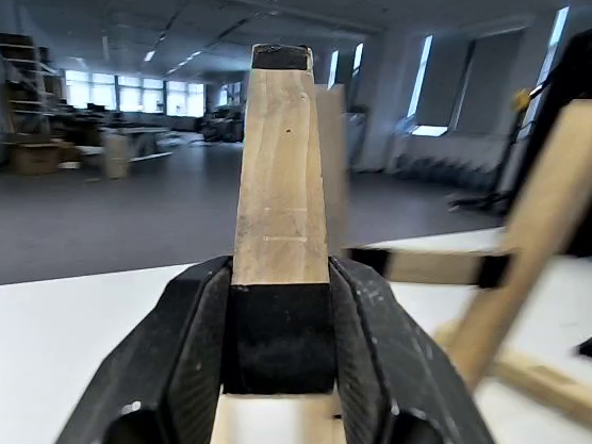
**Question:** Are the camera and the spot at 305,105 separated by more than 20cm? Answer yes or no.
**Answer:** no

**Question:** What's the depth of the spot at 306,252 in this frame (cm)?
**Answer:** about 9.6cm

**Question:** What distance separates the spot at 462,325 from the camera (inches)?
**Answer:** about 9.3in

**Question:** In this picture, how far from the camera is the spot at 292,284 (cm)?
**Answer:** about 8.8cm

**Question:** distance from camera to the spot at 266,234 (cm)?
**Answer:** about 10.2cm

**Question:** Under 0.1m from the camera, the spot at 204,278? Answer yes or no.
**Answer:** yes

